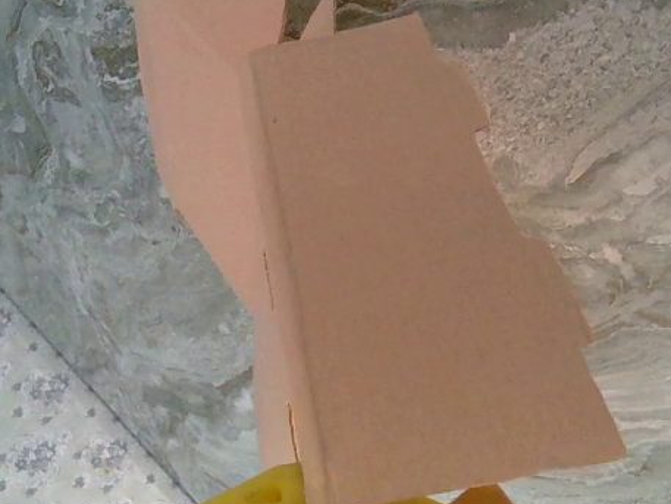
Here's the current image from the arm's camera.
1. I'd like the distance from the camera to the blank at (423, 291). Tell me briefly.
About 8.8 cm from the camera.
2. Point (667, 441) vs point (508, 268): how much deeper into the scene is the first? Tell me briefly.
Point (667, 441) sits 16.3 cm further back.
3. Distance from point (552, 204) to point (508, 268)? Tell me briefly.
roughly 15.2 cm
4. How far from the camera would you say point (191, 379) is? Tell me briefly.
About 51.1 cm from the camera.
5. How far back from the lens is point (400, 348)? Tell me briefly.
Point (400, 348) sits about 8.3 cm away.
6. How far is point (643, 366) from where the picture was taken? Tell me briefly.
Approximately 24.1 cm.
